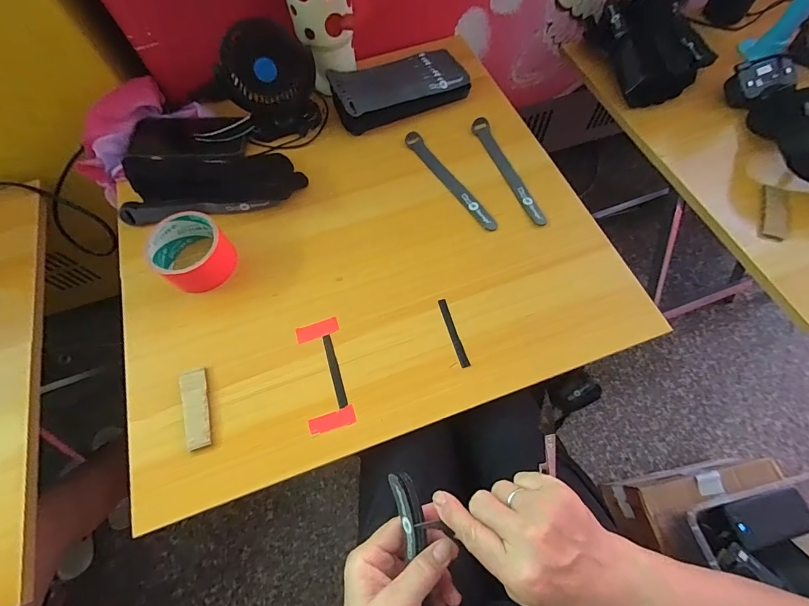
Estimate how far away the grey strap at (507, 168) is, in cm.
51.0
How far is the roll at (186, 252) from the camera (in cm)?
44.3
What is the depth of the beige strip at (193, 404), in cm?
39.0
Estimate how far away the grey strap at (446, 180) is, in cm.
50.7
